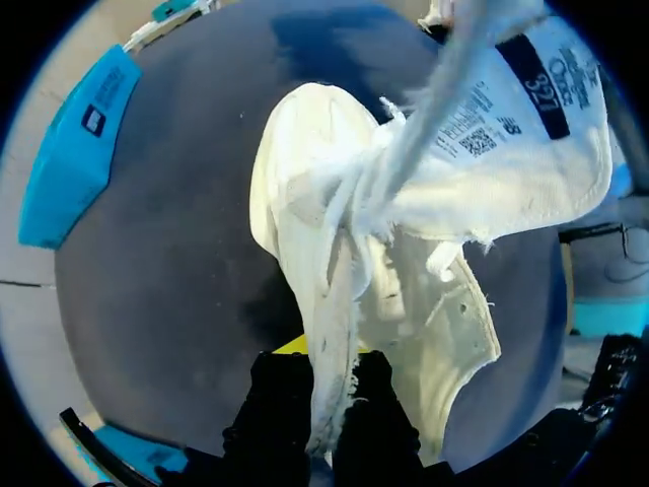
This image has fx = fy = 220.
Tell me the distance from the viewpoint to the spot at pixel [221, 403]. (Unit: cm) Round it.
16 cm.
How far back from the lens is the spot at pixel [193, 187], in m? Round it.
0.19 m.
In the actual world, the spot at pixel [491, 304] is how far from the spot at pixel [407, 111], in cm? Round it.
24 cm.
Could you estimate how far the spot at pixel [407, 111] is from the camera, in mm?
200 mm.
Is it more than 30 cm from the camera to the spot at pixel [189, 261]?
No.
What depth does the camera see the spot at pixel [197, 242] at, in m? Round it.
0.18 m.
